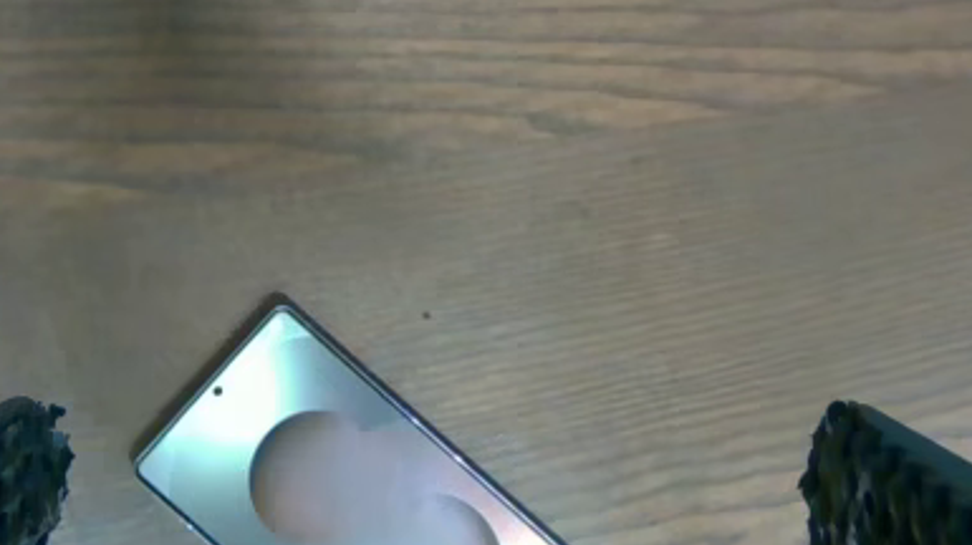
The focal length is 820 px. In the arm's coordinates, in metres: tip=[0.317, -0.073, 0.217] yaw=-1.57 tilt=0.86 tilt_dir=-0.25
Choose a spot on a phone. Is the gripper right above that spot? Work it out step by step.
Phone: at (299, 465)
Where the gripper would land: (272, 463)
Offset right in the picture ≈ 0.010 m
Offset up in the picture ≈ 0.000 m
Picture right, in the arm's axes = (cos(yaw), sin(yaw)) = (cos(-1.57), sin(-1.57)) = (0.001, -1.000)
Picture up, in the arm's axes = (-sin(yaw), cos(yaw)) = (1.000, 0.001)
Move = offset right × picture right + offset up × picture up = 0.010 × (0.001, -1.000) + 0.000 × (1.000, 0.001) = (0.000, -0.010) m
Goal = tip + move = (0.317, -0.073) + (0.000, -0.010) = (0.317, -0.083) m
Distance to move = √(0.000² + (-0.010)²) = 0.010 m
Lined up (within 0.02 m)? 0.010 < 0.02, so yes
